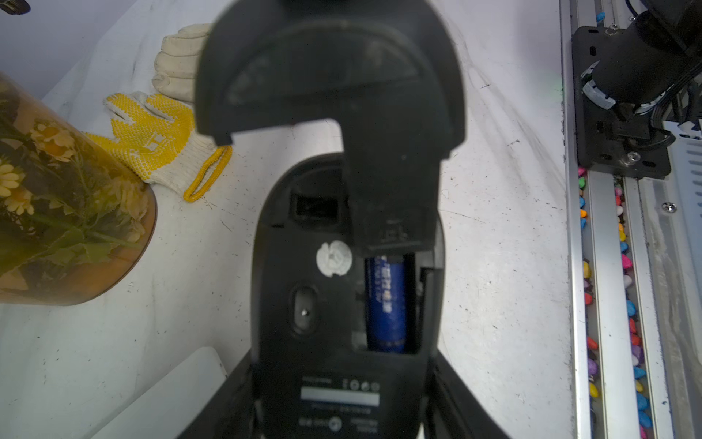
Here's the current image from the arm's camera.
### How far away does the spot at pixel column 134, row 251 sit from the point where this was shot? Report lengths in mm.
249 mm from the camera.

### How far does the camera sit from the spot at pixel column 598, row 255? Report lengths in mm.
218 mm or so.

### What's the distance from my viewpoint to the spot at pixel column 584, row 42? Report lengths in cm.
The depth is 30.2 cm.

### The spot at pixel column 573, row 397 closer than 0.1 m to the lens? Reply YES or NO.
NO

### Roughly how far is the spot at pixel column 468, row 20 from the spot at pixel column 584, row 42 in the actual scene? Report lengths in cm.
14.1 cm or so.

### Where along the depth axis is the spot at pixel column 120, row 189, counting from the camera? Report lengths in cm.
Around 23.9 cm.

